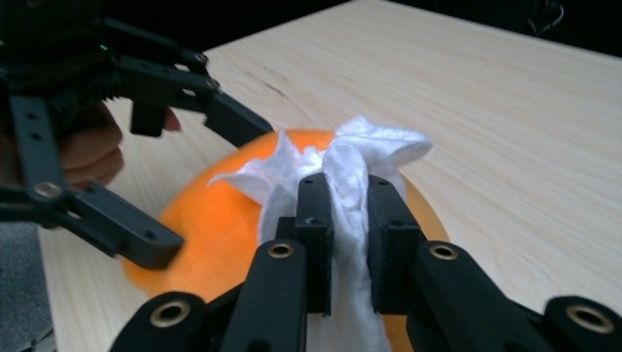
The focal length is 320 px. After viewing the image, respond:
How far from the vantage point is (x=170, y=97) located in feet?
0.553

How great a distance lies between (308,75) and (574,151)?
0.288 metres

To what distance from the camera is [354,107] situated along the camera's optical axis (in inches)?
13.65

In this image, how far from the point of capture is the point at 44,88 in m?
0.137

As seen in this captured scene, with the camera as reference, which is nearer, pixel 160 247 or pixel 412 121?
pixel 160 247

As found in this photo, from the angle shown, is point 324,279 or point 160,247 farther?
point 160,247

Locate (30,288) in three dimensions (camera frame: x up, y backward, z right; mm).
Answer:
(-350, -988, -874)

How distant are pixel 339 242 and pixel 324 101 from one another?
29.6cm

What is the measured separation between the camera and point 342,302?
0.082 meters

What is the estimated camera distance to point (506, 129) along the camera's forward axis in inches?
11.82

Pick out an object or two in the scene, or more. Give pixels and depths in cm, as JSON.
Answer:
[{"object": "crumpled white tissue", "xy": [345, 167], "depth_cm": 9.4}]

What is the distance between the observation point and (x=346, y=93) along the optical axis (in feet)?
1.219

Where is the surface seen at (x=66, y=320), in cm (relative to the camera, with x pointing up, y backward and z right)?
(-9.2, -20.1, -15.5)

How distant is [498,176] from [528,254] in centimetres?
7.3

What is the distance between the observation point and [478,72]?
0.382 metres

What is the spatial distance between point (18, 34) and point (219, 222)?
0.120 m

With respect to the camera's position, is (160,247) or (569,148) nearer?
(160,247)

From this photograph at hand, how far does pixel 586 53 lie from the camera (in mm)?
395
